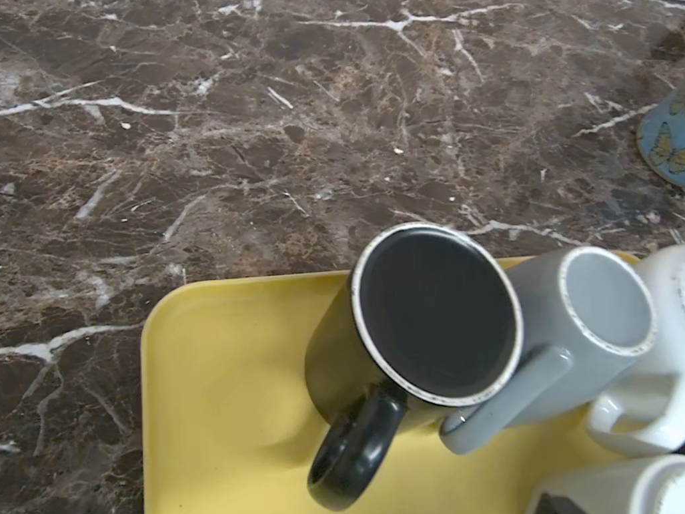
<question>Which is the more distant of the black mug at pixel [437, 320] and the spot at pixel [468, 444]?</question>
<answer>I'd go with the spot at pixel [468, 444].</answer>
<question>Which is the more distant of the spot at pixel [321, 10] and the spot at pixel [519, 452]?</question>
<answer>I'd go with the spot at pixel [321, 10].</answer>
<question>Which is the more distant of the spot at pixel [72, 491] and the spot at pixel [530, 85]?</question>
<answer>I'd go with the spot at pixel [530, 85].</answer>
